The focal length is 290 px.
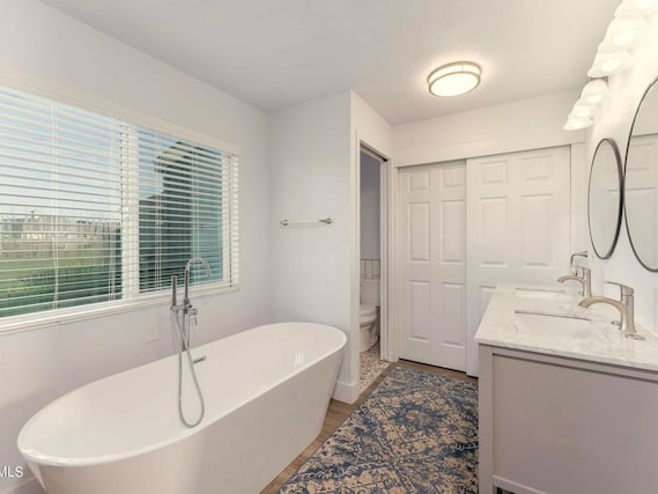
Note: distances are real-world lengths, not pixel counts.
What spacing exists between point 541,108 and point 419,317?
2170mm

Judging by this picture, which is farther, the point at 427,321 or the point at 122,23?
the point at 427,321

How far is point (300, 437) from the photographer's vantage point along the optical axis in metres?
1.72

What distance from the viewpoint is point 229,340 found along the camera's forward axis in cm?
215

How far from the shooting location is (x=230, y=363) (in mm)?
2108

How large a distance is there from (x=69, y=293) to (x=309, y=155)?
183 centimetres

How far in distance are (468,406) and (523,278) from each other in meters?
1.17

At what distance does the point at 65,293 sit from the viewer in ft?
5.35

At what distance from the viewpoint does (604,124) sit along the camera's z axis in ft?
5.65

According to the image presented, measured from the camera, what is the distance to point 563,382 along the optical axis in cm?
108

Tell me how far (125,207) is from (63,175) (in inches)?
12.6

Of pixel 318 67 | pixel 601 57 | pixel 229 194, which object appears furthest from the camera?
pixel 229 194

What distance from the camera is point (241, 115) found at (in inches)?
99.7

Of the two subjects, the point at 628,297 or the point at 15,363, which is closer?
the point at 628,297

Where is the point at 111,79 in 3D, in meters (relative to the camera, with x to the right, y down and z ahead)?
(-1.27, -0.98, 1.77)

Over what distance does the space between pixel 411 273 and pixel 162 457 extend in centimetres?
250

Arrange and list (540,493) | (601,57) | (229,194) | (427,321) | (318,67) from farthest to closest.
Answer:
(427,321), (229,194), (318,67), (601,57), (540,493)

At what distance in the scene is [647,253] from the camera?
1170mm

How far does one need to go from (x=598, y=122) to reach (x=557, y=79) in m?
0.46

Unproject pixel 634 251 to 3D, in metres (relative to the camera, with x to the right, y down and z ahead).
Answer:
(1.44, 0.02, 1.28)

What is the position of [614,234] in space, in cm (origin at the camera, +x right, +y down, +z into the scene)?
(160, -7, 152)

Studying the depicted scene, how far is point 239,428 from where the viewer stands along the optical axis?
4.26 feet
